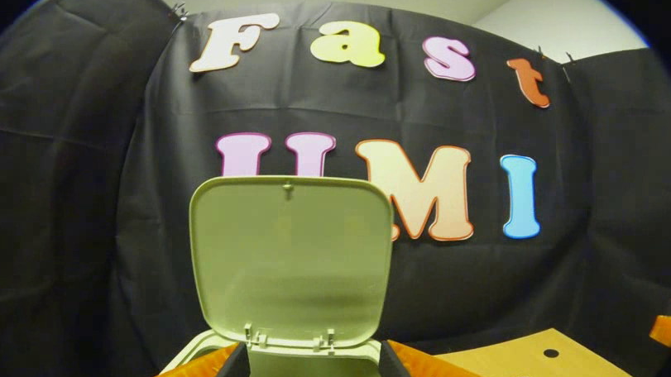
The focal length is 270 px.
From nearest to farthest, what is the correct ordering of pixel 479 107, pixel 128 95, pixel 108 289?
1. pixel 108 289
2. pixel 128 95
3. pixel 479 107

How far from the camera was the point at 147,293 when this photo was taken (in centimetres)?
57.1

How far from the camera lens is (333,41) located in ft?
2.310

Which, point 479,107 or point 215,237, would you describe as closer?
point 215,237

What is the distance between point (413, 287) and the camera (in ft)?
2.022

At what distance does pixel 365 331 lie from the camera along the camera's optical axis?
226mm

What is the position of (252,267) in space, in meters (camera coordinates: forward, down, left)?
(0.216, 0.080, 0.074)

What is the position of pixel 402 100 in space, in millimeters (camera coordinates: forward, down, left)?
(686, -285, -190)

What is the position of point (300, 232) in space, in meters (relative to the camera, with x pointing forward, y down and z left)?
(0.217, 0.042, 0.029)

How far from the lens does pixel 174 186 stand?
0.616m

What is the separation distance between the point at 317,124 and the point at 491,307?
0.792 meters

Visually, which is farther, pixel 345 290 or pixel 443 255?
pixel 443 255

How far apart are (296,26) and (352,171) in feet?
1.951

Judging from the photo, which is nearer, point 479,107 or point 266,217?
point 266,217

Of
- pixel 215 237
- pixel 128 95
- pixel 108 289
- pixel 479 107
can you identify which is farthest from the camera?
pixel 479 107

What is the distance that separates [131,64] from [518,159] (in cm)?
120.9

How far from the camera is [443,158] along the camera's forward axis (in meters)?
0.661

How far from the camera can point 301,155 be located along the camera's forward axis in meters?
0.626

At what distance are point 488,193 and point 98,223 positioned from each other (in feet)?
3.534

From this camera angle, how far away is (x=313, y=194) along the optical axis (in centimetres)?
21.6

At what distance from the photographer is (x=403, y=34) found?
2.384ft

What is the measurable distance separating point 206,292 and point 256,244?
0.266ft

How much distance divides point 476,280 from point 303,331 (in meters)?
0.603
